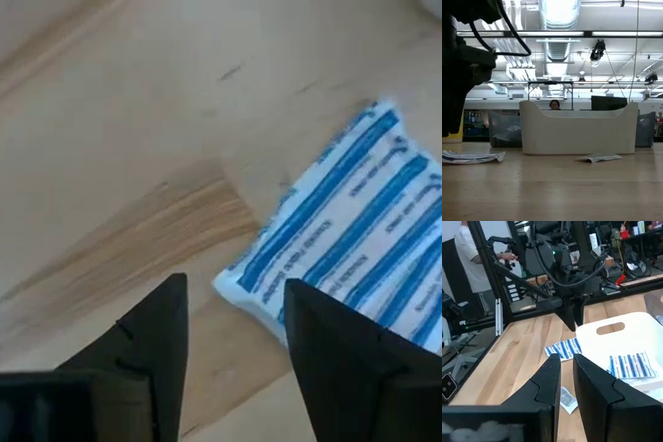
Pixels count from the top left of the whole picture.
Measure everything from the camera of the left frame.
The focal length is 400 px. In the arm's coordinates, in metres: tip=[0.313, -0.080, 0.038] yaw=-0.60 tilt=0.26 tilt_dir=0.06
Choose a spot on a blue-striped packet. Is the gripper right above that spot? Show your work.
Blue-striped packet: at (367, 227)
Going straight down, the gripper lands at: (215, 263)
Gap right in the image ~ 0.053 m
Gap up in the image ~ 0.012 m
Image right, in the arm's axes = (cos(yaw), sin(yaw)) = (cos(-0.60), sin(-0.60)) = (0.825, -0.565)
Image up, in the arm's axes = (-sin(yaw), cos(yaw)) = (0.565, 0.825)
Move = gap right * image right + gap up * image up = 0.053 * (0.825, -0.565) + 0.012 * (0.565, 0.825) = (0.051, -0.020) m
New position = tip + move = (0.313, -0.080) + (0.051, -0.020) = (0.364, -0.100) m
Distance to move = sqrt(0.051**2 + (-0.020)**2) = 0.055 m
Lined up (within 0.02 m)? 0.055 >= 0.02, so no
